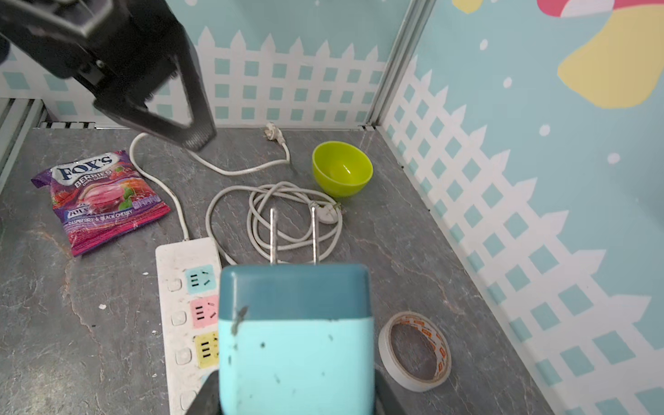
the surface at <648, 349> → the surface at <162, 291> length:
57 centimetres
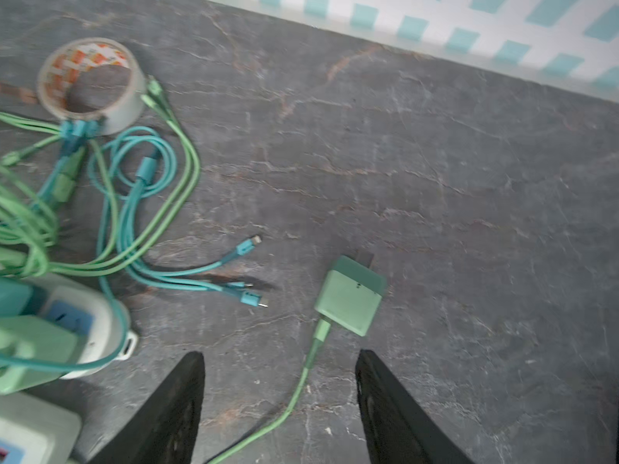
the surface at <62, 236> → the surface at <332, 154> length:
26 centimetres
